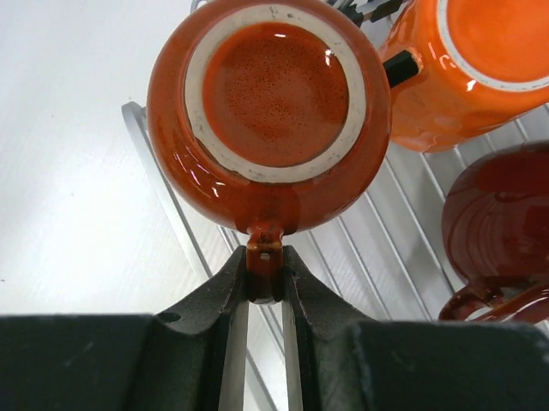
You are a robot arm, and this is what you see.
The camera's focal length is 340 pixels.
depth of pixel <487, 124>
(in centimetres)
Seen from the camera, pixel <487, 124> lies at a depth of 17.1cm.
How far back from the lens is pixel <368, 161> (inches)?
The estimated depth of pixel <368, 161> from the camera is 4.2in.
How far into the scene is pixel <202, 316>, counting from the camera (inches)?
In this image, the depth of pixel <202, 316> is roughly 3.0in.
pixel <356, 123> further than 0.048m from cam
Yes
